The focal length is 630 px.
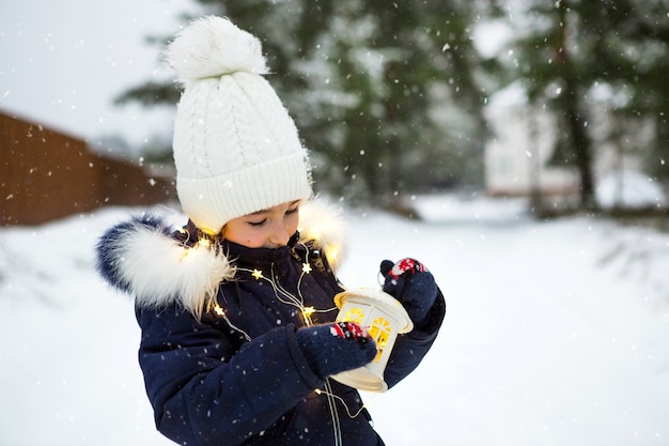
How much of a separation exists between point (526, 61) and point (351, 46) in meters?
3.34

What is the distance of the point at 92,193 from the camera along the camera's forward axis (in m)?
11.1

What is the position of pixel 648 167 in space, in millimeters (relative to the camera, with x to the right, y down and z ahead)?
(8038, -1424, 16266)

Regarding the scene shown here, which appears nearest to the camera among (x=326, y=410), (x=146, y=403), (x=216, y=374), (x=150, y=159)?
(x=216, y=374)

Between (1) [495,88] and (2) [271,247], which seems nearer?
(2) [271,247]

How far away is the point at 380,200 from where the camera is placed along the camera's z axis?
16.0m

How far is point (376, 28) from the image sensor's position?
13758 millimetres

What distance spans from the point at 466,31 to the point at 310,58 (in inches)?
125

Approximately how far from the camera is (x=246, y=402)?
4.23 ft

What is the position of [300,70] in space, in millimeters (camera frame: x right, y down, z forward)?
(-685, -3107, 12906)

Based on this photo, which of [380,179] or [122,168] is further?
[380,179]

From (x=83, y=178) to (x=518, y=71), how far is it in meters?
7.99

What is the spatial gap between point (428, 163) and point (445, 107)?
14.4 meters

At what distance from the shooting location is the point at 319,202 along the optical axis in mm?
2119

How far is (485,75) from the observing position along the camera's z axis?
1259 centimetres

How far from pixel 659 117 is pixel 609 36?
1.68 m

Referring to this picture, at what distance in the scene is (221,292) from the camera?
1.55 meters

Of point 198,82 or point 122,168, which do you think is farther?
point 122,168

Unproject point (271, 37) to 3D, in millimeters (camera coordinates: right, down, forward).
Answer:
(-1259, -3723, 12781)

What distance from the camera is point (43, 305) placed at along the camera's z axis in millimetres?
6730

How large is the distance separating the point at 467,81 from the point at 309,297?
12878mm

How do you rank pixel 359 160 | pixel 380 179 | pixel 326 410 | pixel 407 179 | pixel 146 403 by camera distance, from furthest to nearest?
1. pixel 407 179
2. pixel 380 179
3. pixel 359 160
4. pixel 146 403
5. pixel 326 410

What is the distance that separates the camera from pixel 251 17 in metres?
12.5
